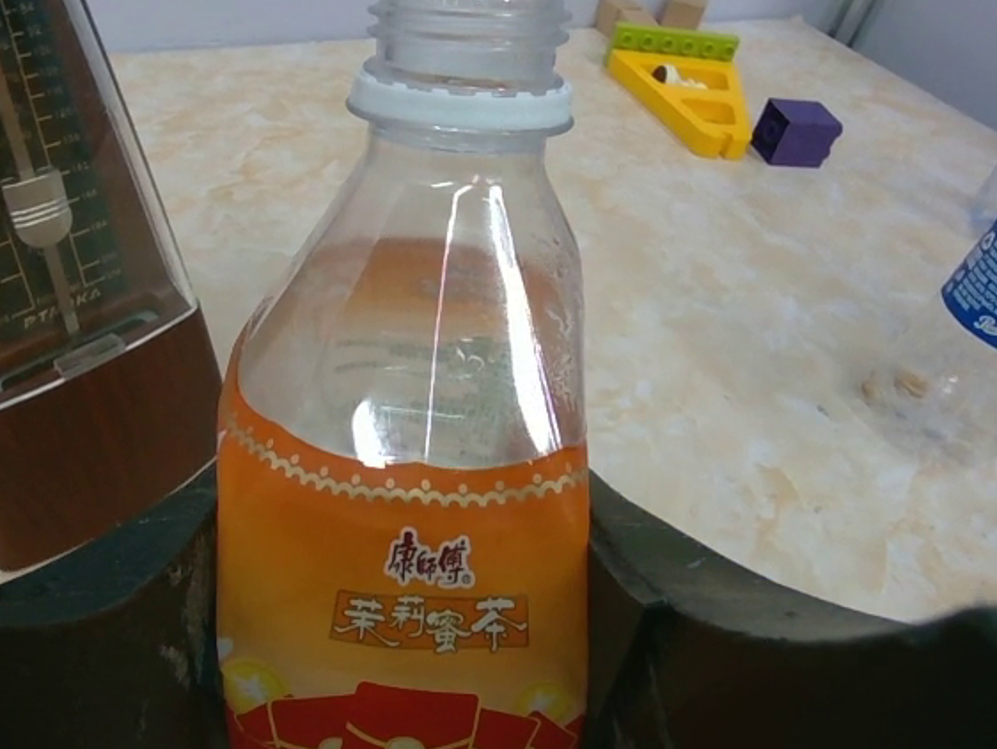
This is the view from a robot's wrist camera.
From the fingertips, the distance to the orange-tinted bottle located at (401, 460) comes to 2.4in.
